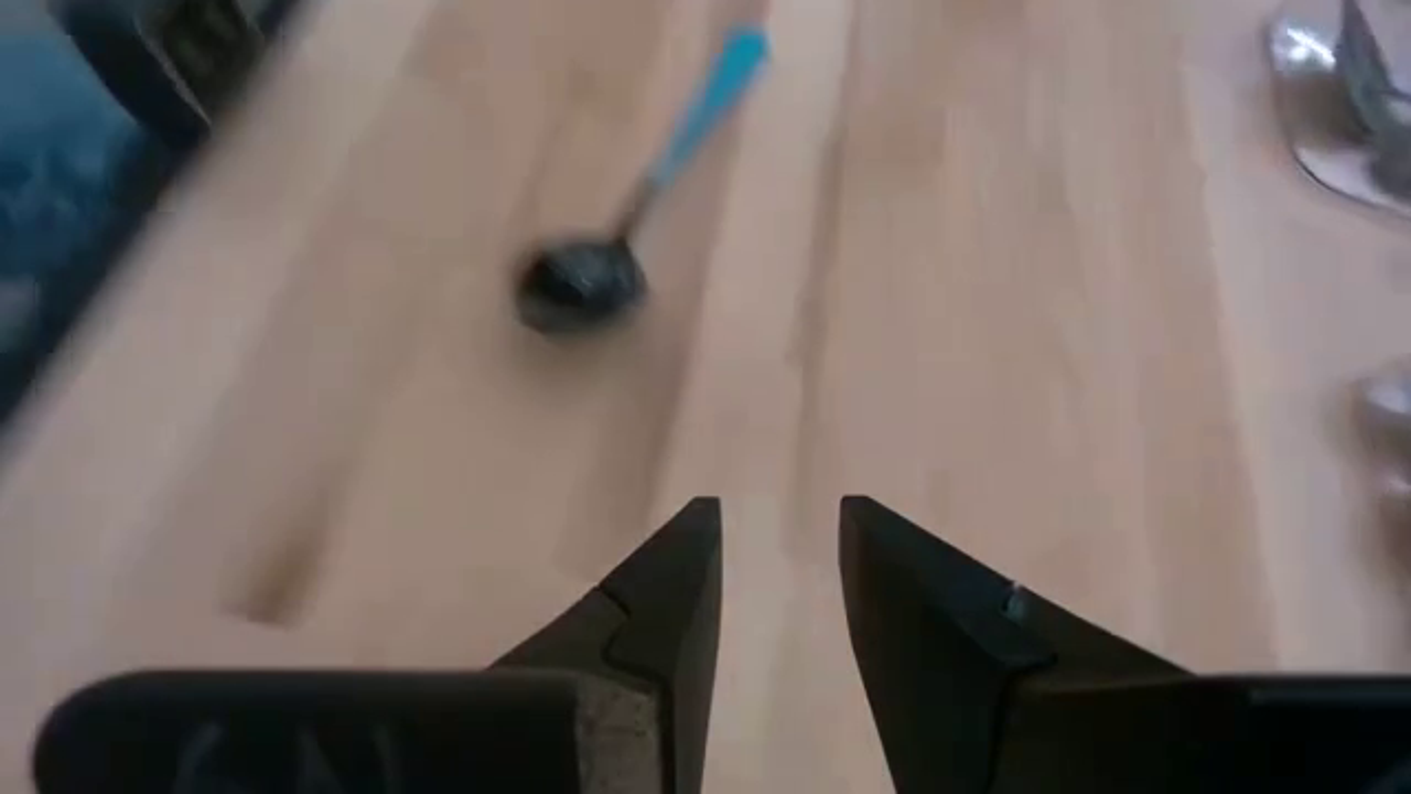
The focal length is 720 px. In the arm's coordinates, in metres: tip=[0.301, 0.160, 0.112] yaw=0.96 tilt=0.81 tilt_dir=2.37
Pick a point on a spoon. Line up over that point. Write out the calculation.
Spoon: pixel (629, 223)
Where the gripper would land: (676, 626)
Gap right in the picture ≈ -0.022 m
Gap up in the picture ≈ 0.148 m
Picture right, in the arm's axes = (cos(yaw), sin(yaw)) = (cos(0.96), sin(0.96)) = (0.574, 0.819)
Picture up, in the arm's axes = (-sin(yaw), cos(yaw)) = (-0.819, 0.574)
Move = gap right · picture right + gap up · picture up = -0.022 · (0.574, 0.819) + 0.148 · (-0.819, 0.574) = (-0.134, 0.067) m
Goal = tip + move = (0.301, 0.160) + (-0.134, 0.067) = (0.167, 0.227) m
Length of the move = √((-0.134)² + 0.067²) = 0.150 m
Lined up already (within 0.02 m)? 0.150 ≥ 0.02, so no
